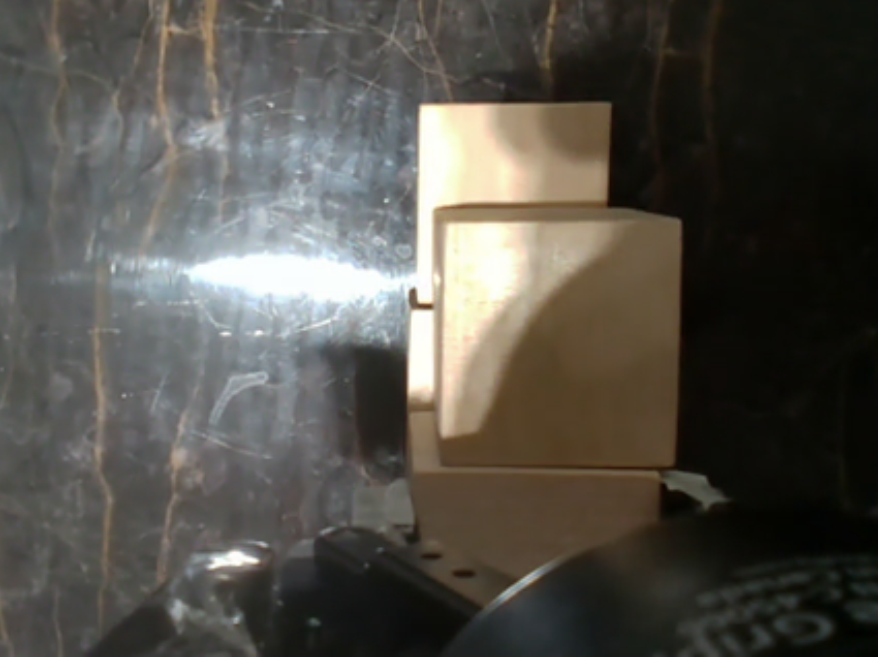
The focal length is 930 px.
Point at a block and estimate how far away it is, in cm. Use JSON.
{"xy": [560, 275], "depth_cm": 18.7}
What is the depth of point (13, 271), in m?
0.289
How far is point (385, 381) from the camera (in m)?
0.288
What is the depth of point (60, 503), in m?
0.296
